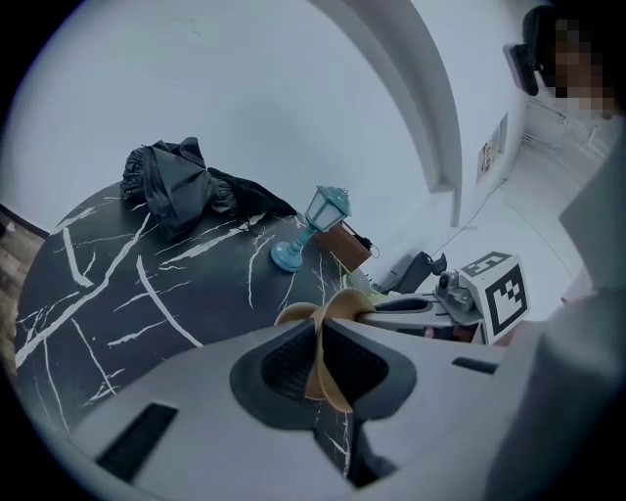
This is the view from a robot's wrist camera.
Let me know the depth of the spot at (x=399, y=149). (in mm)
552

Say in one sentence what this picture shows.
It shows a wide-angle view past your gripper of a dark, white-veined table with a few items on it in a white-walled room.

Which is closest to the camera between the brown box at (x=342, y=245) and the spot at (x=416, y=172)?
brown box at (x=342, y=245)

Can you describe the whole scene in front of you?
A dark table with white marble-like veins stands near a white wall, holding a crumpled black cloth item, a small teal lantern and a brown box-like object. Your gripper is in the foreground, and a block with a black-and-white marker pattern is to the right. Part of a person, with the face blurred out, is at the upper right.

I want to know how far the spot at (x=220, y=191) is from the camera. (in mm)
242

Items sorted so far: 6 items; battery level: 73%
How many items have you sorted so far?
6 items

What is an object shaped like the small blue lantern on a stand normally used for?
It is normally used to give light or to serve as a decoration.

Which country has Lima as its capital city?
Lima is the capital city of Peru.

